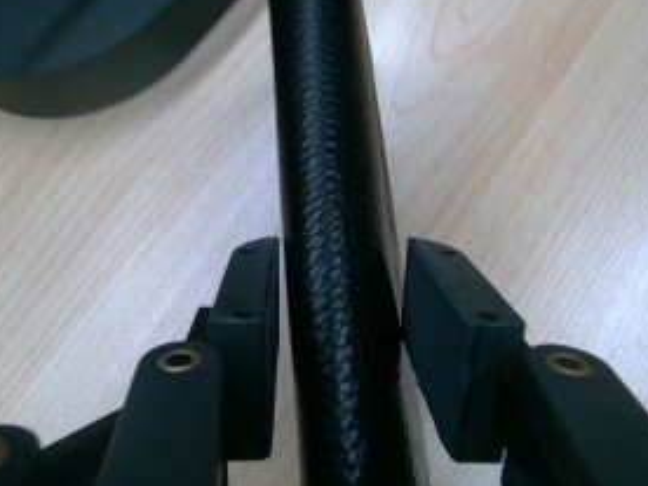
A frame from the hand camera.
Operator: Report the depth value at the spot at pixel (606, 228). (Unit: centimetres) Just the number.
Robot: 18.6
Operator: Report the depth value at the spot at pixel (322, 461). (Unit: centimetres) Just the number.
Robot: 8.5
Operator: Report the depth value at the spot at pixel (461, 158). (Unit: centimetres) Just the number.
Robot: 20.0
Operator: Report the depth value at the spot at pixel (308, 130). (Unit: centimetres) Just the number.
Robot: 11.2
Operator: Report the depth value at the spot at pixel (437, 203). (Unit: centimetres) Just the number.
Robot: 19.5
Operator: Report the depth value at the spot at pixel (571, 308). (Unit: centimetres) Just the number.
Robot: 17.8
